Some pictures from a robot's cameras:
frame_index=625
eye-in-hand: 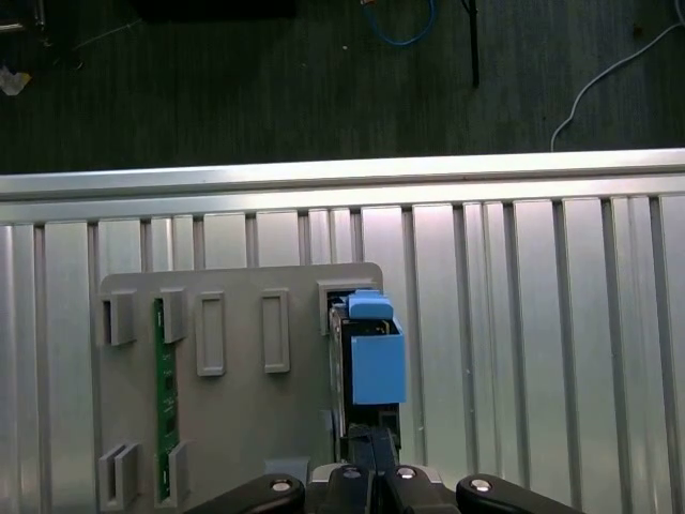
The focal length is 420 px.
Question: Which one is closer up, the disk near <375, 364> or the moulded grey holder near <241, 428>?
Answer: the disk

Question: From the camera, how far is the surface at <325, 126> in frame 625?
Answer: 45.0 inches

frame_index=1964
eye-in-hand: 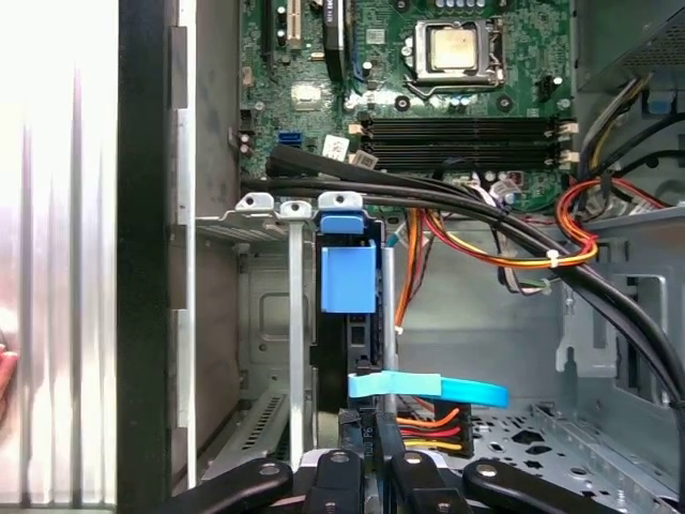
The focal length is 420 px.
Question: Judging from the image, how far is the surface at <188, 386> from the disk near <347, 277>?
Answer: 2.9 inches

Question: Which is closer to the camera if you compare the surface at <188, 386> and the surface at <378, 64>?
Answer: the surface at <188, 386>

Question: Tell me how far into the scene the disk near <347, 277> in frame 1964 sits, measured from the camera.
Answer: 6.6 inches

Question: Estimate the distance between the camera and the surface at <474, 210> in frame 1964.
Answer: 9.8 inches

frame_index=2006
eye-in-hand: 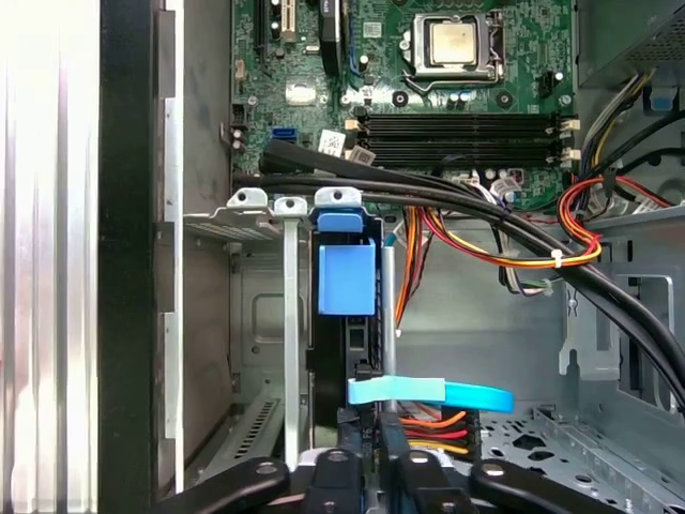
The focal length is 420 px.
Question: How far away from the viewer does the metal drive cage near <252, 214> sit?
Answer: 6.8 inches

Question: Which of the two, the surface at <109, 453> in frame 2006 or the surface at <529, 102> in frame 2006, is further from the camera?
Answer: the surface at <529, 102> in frame 2006

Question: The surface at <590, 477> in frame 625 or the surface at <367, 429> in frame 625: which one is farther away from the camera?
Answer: the surface at <590, 477> in frame 625

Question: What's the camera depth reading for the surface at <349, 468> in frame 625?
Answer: 4.5 inches

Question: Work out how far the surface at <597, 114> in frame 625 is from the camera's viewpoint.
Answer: 47.0 inches

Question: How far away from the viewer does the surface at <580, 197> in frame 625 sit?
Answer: 13.1 inches

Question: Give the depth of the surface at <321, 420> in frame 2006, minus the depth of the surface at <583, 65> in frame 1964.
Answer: -5.8 inches

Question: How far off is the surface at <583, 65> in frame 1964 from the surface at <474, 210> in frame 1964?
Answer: 6.5 inches

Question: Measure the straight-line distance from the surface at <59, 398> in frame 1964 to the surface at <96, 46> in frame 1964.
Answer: 11.0 inches

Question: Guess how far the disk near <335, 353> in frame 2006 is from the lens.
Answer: 6.4 inches

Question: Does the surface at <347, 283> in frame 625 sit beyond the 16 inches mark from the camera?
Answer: no

